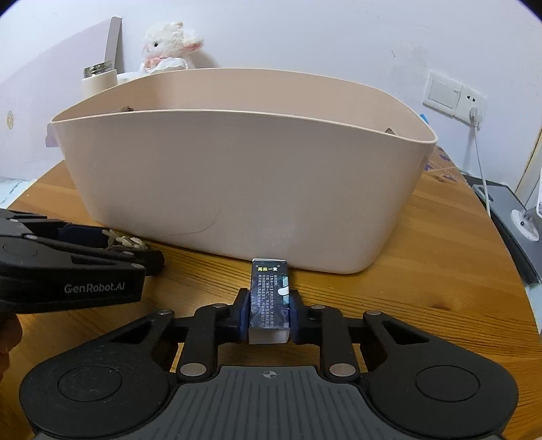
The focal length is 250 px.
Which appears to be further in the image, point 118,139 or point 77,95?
point 77,95

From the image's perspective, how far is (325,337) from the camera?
0.242 ft

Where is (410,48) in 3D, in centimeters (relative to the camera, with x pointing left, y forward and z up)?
(-29.5, 36.1, 39.8)

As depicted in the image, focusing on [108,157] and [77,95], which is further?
[77,95]

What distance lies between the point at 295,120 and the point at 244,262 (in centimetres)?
11.9

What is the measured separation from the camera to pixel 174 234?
16.9cm

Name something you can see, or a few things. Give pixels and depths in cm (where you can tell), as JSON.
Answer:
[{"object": "small dark printed box", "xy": [269, 298], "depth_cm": 12.7}, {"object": "cable", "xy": [474, 112]}]

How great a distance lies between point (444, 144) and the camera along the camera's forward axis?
1.568 feet

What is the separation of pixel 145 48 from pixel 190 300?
0.548m

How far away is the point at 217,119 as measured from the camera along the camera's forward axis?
10.3cm

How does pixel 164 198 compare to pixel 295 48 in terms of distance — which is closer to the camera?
pixel 164 198

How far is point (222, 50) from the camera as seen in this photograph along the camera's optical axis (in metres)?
0.459

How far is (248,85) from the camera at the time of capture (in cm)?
26.3

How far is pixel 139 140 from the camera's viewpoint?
116 mm

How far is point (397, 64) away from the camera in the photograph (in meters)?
0.396

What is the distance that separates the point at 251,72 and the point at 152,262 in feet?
0.786

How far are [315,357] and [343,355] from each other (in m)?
0.087

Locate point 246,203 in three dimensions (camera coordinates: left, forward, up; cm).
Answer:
(1.4, 13.8, 1.8)
